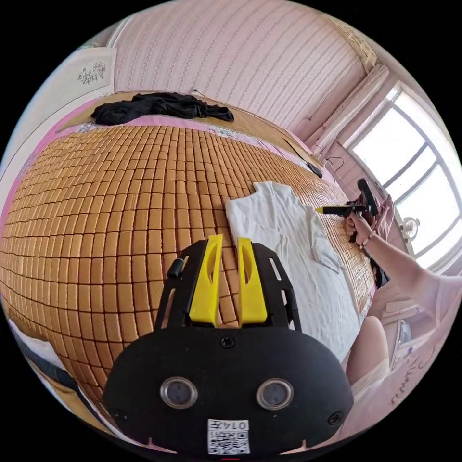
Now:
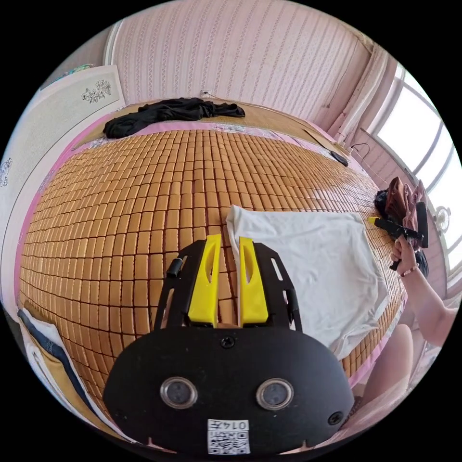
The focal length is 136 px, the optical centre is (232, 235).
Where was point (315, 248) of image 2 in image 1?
[298, 248]
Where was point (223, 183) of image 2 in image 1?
[224, 187]
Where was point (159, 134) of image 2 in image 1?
[154, 127]
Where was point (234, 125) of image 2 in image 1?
[225, 129]
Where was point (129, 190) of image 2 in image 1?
[130, 183]
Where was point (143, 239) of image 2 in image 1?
[153, 238]
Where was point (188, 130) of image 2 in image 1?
[184, 128]
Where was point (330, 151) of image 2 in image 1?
[307, 163]
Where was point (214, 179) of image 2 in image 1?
[216, 183]
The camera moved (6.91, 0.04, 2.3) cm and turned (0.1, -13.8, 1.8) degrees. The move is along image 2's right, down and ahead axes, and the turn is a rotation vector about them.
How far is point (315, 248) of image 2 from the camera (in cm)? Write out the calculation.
Match in image 1: (298, 248)
Lens distortion: too large to triangulate
Depth ~ 24.7 cm
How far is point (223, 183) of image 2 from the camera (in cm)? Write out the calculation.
Match in image 1: (224, 187)
Lens distortion: small
Without the rotation = (224, 187) rotated by (-0.1, 13.8, -1.8) degrees = (255, 186)
Disparity in x = 255 - 223 = 32 px
Pixels from centre = 255 - 232 = 23 px
Depth = (focal length * move right - pixels from centre * move ahead) / disparity = (136 * 6.91 - 23 * 2.3) / 32 = (939.76 - 52.9) / 32 = 886.86 / 32 = 27.7 cm
